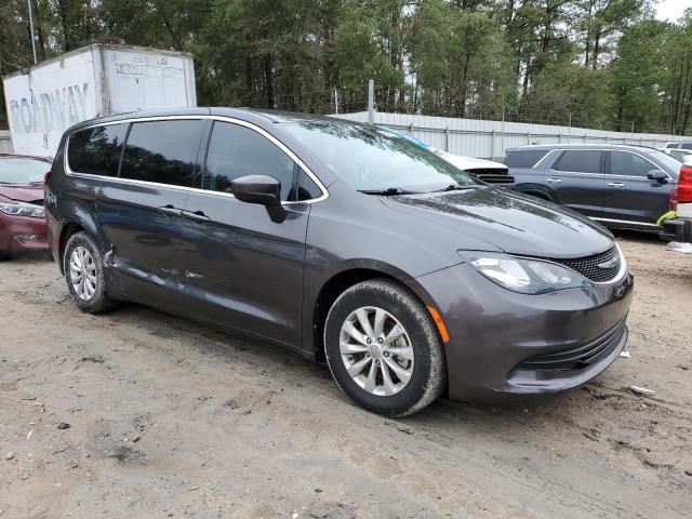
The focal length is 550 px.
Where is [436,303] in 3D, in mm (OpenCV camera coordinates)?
(440, 213, 2697)

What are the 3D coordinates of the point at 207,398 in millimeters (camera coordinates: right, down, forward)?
(-828, 828, 3303)

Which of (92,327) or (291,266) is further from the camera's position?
(92,327)

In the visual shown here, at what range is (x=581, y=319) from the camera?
2688 mm

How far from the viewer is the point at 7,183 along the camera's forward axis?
25.7 ft

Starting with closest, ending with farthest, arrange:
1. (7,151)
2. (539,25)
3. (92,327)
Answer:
(92,327)
(7,151)
(539,25)

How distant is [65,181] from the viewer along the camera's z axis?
196 inches

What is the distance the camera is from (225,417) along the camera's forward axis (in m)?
3.07

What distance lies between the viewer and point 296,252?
319cm

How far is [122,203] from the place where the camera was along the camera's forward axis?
4.29 meters

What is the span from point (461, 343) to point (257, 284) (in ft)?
4.38

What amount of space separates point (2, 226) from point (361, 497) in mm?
6791

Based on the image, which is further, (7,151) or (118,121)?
(7,151)

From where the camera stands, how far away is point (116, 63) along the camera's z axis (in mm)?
10453

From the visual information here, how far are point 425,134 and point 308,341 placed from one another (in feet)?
46.4

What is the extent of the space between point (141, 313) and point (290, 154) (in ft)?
8.09

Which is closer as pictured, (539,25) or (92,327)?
(92,327)

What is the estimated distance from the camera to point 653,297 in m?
5.57

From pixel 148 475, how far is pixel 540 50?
161 feet

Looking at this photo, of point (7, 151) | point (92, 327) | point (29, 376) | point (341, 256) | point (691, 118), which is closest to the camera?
point (341, 256)

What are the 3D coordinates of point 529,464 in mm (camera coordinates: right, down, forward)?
(880, 984, 2660)

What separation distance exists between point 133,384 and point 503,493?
2.30m

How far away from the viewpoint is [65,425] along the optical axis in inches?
117
